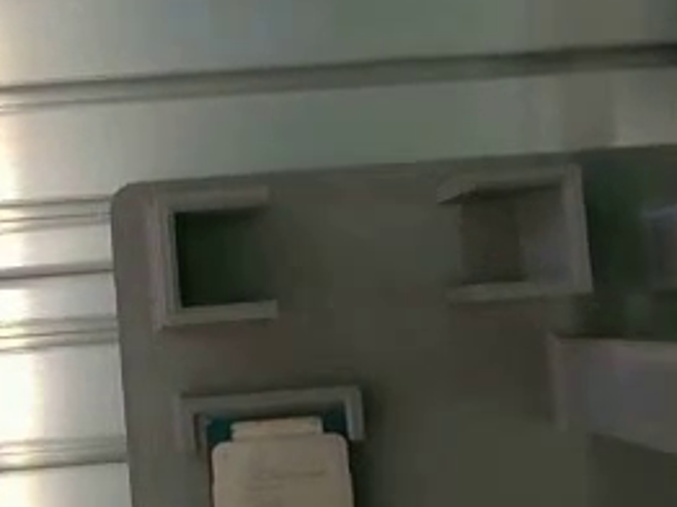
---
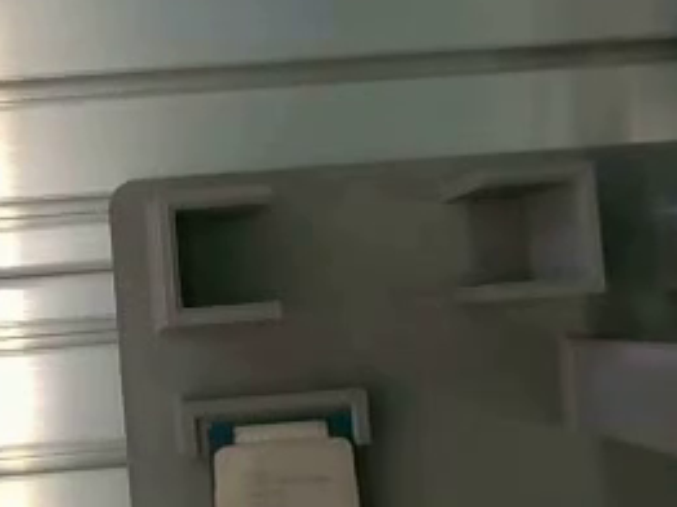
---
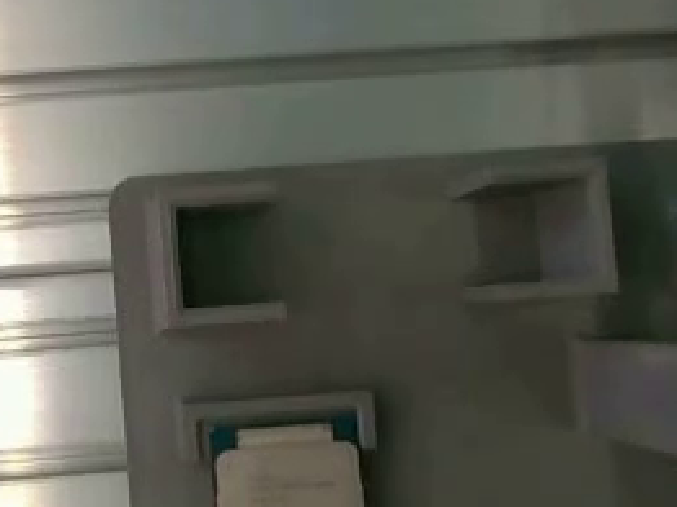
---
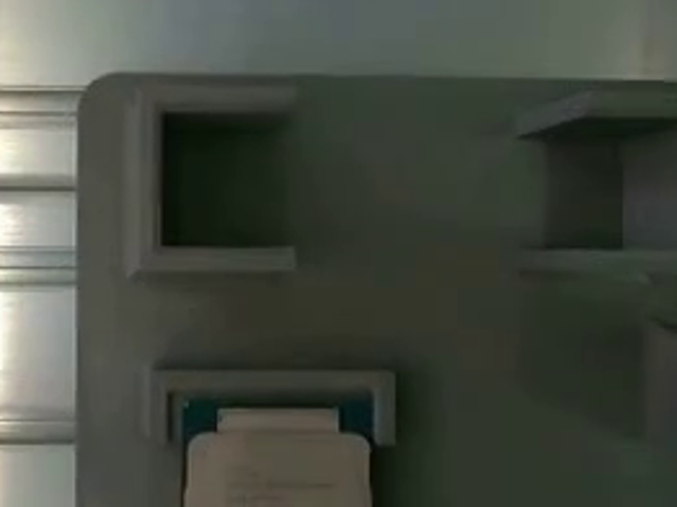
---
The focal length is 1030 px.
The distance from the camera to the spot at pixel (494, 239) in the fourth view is two hundred sixty-one millimetres.
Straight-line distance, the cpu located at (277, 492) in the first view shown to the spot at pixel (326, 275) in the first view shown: seventy-two millimetres.
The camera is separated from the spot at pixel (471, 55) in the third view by three hundred forty-four millimetres.
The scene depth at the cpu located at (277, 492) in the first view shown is three hundred nineteen millimetres.
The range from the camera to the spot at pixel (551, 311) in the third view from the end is three hundred forty-five millimetres.
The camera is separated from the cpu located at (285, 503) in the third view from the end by three hundred eleven millimetres.
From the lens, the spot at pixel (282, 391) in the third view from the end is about three hundred twenty-six millimetres away.
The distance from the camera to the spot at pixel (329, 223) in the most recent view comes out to two hundred fifty-three millimetres.
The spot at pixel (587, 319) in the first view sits three hundred fifty-six millimetres from the camera.
